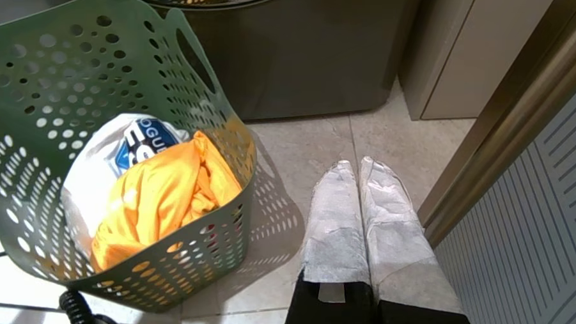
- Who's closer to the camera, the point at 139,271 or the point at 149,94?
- the point at 139,271
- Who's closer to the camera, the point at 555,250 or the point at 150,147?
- the point at 555,250
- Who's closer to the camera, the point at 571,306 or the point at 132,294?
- the point at 571,306
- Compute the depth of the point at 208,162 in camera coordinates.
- around 0.664 m
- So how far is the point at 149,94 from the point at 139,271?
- around 0.376 m
